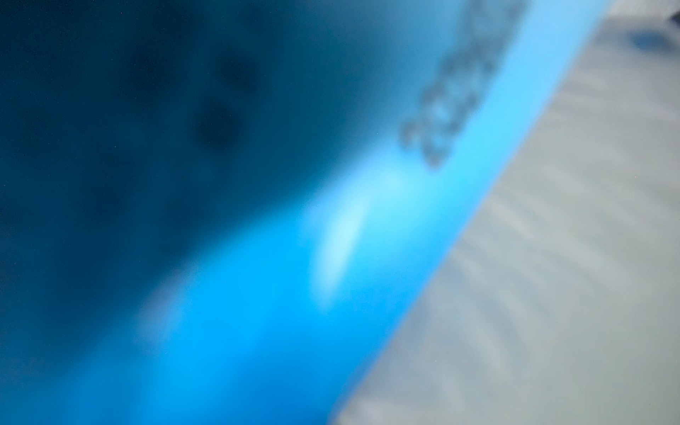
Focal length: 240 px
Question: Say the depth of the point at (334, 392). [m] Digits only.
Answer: 0.078

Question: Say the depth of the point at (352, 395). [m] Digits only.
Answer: 0.066

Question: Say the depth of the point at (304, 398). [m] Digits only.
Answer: 0.081

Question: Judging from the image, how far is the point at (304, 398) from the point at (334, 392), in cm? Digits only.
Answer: 1.1

